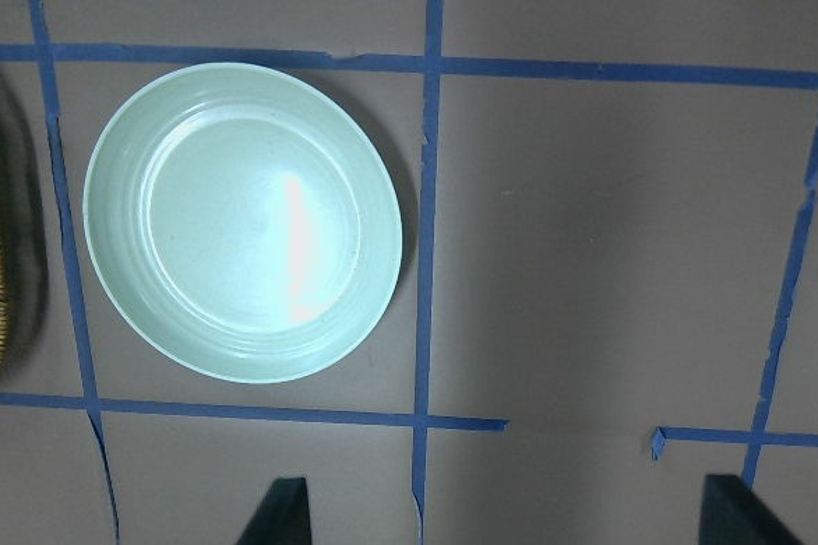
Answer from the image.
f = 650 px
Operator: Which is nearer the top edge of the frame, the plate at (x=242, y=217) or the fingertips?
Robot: the plate at (x=242, y=217)
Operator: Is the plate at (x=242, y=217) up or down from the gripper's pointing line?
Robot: up
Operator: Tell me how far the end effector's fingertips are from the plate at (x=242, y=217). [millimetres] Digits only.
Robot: 315
